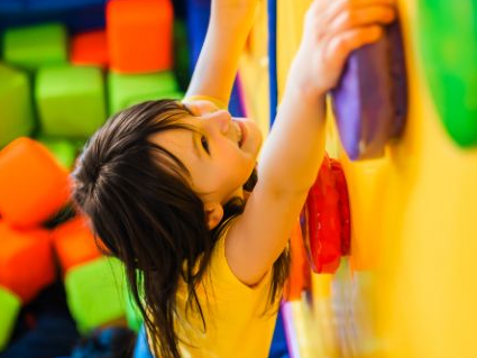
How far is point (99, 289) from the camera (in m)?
1.54
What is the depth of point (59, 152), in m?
1.83
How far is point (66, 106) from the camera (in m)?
1.81
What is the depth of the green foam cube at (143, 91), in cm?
178.7
